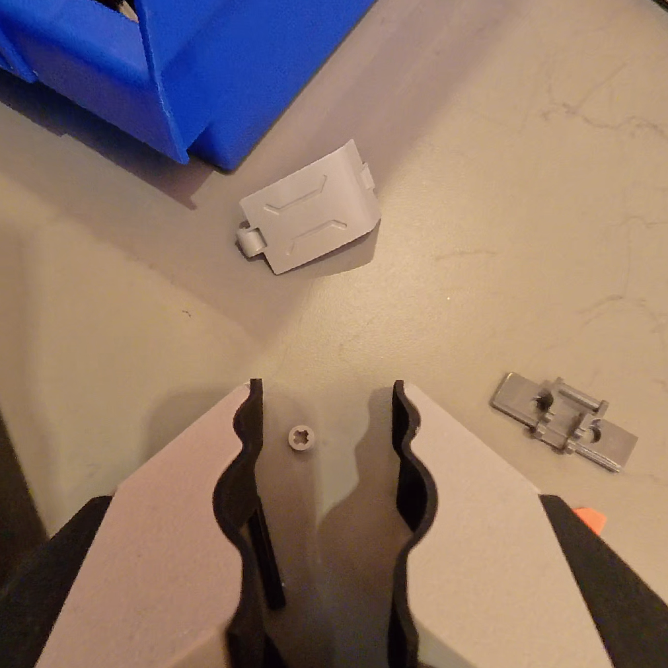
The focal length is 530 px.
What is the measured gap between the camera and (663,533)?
133 millimetres

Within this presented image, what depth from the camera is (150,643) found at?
0.061 m

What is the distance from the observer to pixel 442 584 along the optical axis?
7.1cm

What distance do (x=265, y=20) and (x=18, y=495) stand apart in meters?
0.151

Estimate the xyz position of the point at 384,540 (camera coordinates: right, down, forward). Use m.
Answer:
(0.014, 0.058, 0.138)

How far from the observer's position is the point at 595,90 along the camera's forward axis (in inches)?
7.77

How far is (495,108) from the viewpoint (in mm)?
198

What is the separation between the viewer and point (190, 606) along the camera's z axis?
66 millimetres

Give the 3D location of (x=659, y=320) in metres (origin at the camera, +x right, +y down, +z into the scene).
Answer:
(0.095, -0.002, 0.160)

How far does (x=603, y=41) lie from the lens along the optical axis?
0.206 metres

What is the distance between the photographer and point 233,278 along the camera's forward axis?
178mm

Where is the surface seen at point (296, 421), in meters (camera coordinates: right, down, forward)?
(-0.011, 0.027, 0.155)

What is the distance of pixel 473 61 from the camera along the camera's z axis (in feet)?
0.680
